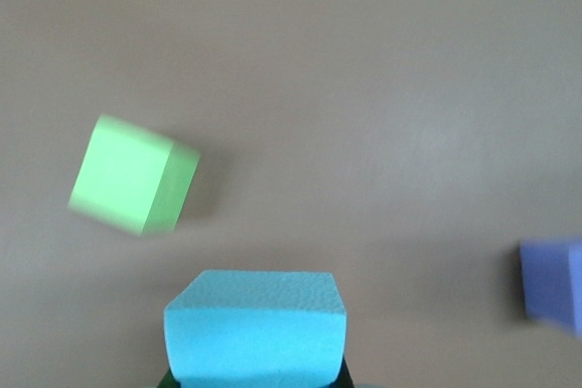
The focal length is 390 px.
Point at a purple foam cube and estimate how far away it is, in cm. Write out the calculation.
Pixel: (567, 284)
Edge pixels: (562, 240), (566, 330)
Apparent span = √((566 - 562)² + (330 - 240)²) = 90 px
True span ≈ 6.3 cm
Depth = focal length × true span / apparent span = 390 × 6.3 / 90 = 27.3 cm
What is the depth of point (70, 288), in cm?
34.5
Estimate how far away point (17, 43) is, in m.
0.344
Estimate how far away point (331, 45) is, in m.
0.326
